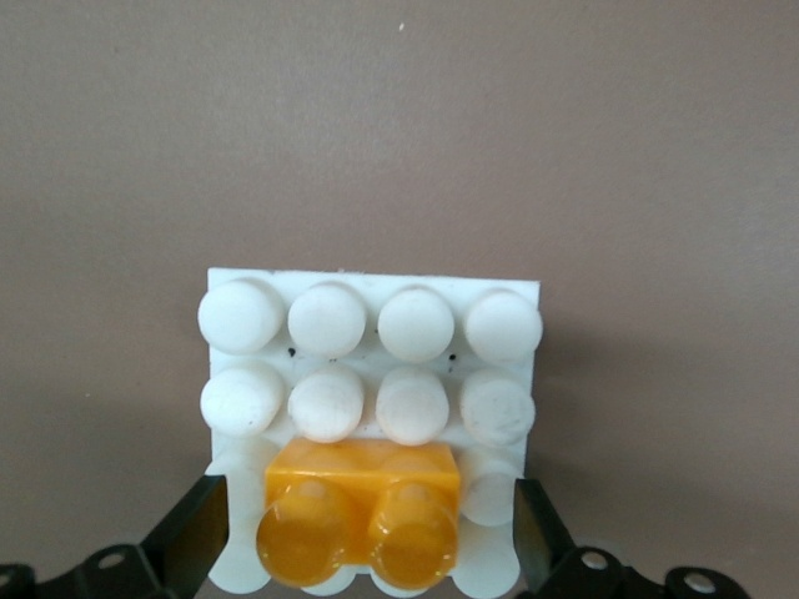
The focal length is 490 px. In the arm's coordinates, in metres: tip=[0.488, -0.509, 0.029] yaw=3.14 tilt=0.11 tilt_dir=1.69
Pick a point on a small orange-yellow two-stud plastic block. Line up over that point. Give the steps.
Small orange-yellow two-stud plastic block: pixel (362, 502)
Going straight down, the gripper lands at: (373, 487)
Gap right in the image ≈ -0.003 m
Gap up in the image ≈ 0.000 m
Image right, in the arm's axes = (cos(yaw), sin(yaw)) = (cos(3.14), sin(3.14)) = (-1.000, 0.002)
Image up, in the arm's axes = (-sin(yaw), cos(yaw)) = (-0.002, -1.000)
Move = gap right * image right + gap up * image up = -0.003 * (-1.000, 0.002) + 0.000 * (-0.002, -1.000) = (0.003, 0.000) m
New position = tip + move = (0.488, -0.509) + (0.003, 0.000) = (0.491, -0.509) m
Distance to move = sqrt(0.003^2 + 0.000^2) = 0.003 m
Lined up before moving (within 0.02 m)? 0.003 < 0.02, so yes
